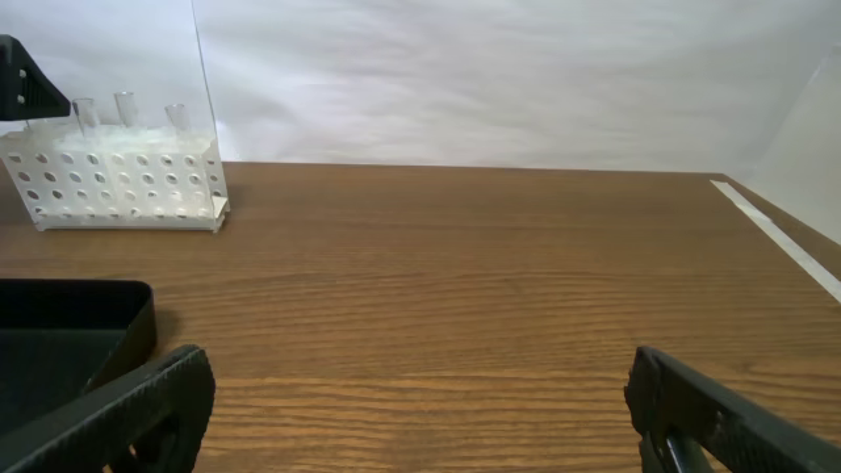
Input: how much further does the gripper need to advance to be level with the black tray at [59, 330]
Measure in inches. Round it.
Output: Still 6 in.
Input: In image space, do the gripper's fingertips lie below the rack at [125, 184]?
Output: Yes.
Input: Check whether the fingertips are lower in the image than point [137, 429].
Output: No.
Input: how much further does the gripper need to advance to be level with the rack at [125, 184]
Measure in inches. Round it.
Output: Still 12 in.
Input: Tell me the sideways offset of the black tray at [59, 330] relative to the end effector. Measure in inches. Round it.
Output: For the black tray at [59, 330]: 11 in left.
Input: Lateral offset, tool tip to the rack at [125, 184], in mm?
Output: Best guess: 312 mm left.
